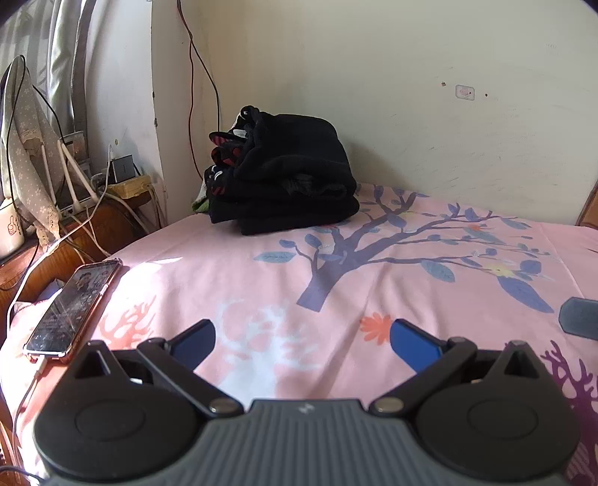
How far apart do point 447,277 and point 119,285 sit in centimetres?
33.1

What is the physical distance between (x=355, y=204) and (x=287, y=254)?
136 mm

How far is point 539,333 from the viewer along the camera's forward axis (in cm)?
15.8

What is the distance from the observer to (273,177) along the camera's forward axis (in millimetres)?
338

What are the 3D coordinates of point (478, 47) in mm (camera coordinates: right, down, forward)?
(275, -332, 292)

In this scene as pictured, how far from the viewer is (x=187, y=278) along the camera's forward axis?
9.97 inches

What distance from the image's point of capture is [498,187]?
0.39m

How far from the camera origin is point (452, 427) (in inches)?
1.81

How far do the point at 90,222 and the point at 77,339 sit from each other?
0.36 m

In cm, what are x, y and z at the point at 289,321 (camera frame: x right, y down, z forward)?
(-1.4, 5.0, 20.0)

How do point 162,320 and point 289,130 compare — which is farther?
point 289,130

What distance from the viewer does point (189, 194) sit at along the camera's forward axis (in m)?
0.62

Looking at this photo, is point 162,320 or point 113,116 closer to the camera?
point 162,320

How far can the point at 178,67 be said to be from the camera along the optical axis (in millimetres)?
492

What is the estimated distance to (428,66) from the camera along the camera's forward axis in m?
0.35

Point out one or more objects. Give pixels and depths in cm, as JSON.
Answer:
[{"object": "wall", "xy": [411, 93], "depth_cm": 38.9}]

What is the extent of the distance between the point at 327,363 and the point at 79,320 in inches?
8.83

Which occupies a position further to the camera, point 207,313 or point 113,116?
point 113,116
